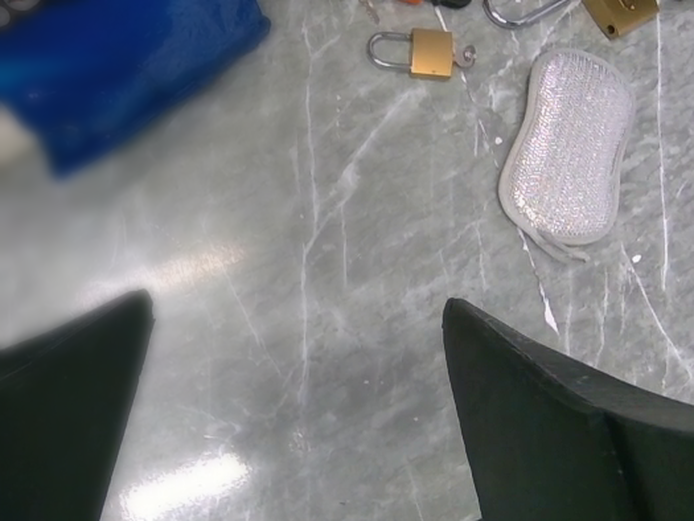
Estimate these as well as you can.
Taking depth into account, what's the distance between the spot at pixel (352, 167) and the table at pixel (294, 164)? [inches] 1.7
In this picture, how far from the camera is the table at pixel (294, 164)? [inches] 14.7
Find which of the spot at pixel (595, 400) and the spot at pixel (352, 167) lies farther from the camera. spot at pixel (352, 167)
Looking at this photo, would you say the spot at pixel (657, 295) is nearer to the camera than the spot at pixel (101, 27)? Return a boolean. False
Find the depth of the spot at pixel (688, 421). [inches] 2.7
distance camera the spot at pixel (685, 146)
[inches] 17.0
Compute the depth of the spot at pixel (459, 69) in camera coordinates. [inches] 16.0
